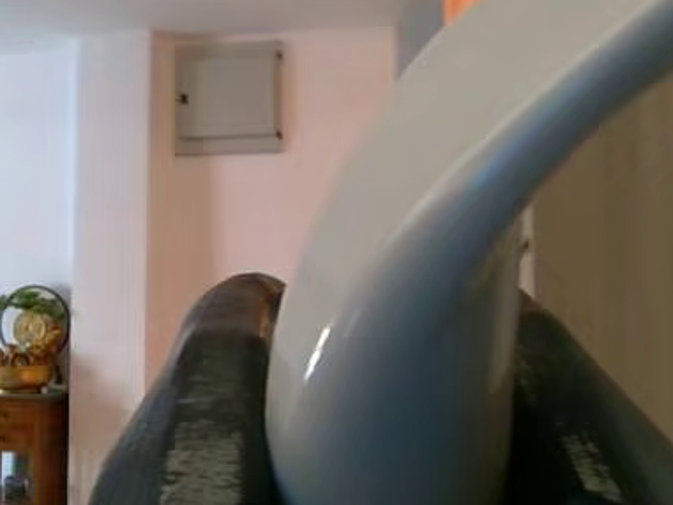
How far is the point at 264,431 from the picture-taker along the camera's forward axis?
61 millimetres

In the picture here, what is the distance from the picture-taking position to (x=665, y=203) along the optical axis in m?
0.771

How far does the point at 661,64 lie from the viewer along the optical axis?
65mm

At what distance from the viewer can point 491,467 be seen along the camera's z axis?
0.195ft

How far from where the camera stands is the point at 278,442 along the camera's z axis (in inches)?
2.29

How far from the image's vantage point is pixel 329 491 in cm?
5.6
